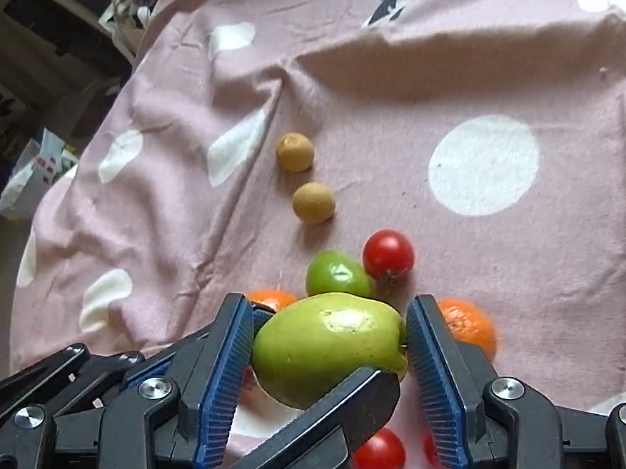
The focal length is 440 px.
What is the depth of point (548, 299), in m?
0.19
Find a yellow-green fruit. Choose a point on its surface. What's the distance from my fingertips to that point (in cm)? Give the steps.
Where the fingertips would meet: pixel (333, 314), depth: about 12.9 cm
Yellow-green fruit: pixel (317, 339), depth: about 10.4 cm
Ahead = object depth - fingertip depth = 10.4 - 12.9 = -2.5 cm
Right of the fingertips: about -0.4 cm
Down from the fingertips: about -0.1 cm
Straight-line distance = sqrt(ahead^2 + right^2 + down^2) = sqrt((-2.5)^2 + (-0.4)^2 + (-0.1)^2) = 2.5 cm
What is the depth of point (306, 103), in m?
0.32
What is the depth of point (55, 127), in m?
1.72
